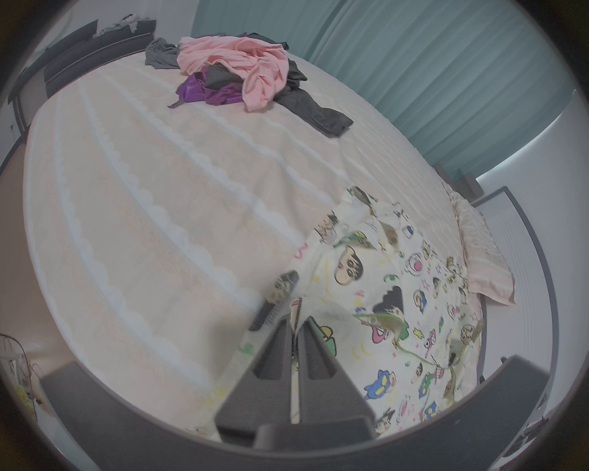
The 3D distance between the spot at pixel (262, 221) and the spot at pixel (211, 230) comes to 5 cm.
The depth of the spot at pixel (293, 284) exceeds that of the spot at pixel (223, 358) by 5 cm.
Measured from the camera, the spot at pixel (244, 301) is 13 cm away.
